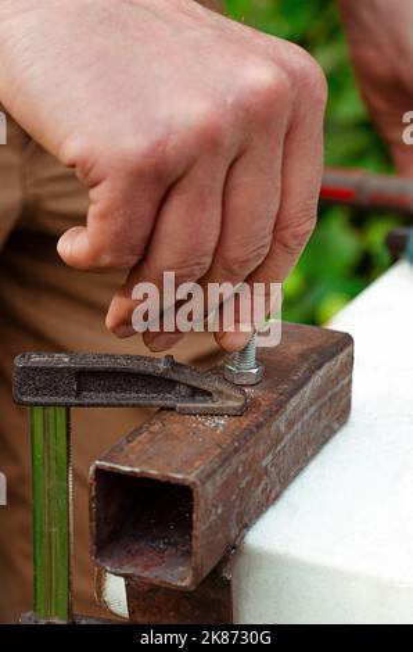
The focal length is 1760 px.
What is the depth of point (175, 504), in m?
0.652
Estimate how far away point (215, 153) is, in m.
0.577
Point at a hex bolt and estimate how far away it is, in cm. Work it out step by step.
Location: (244, 365)
Endpoints: (236, 383), (255, 333)
Apparent size = sqrt((255 - 236)^2 + (383 - 333)^2) = 53 px
Physical size ≈ 2.0 cm
Distance from the camera = focal length * physical size / apparent size = 1760 * 2.0 / 53 = 66.4 cm
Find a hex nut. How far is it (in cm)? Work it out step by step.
Location: (243, 373)
Endpoints: (223, 373), (262, 375)
Apparent size = sqrt((262 - 223)^2 + (375 - 373)^2) = 39 px
Physical size ≈ 1.5 cm
Distance from the camera = focal length * physical size / apparent size = 1760 * 1.5 / 39 = 67.7 cm
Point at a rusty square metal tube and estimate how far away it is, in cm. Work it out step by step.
Location: (218, 466)
Endpoints: (96, 563), (351, 350)
Apparent size = sqrt((351 - 96)^2 + (563 - 350)^2) = 332 px
Physical size ≈ 12.0 cm
Distance from the camera = focal length * physical size / apparent size = 1760 * 12.0 / 332 = 63.6 cm
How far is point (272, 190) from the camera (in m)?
0.602
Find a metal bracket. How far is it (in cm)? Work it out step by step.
Location: (122, 383)
Endpoints: (14, 375), (244, 394)
Apparent size = sqrt((244 - 14)^2 + (394 - 375)^2) = 231 px
Physical size ≈ 8.5 cm
Distance from the camera = focal length * physical size / apparent size = 1760 * 8.5 / 231 = 64.8 cm
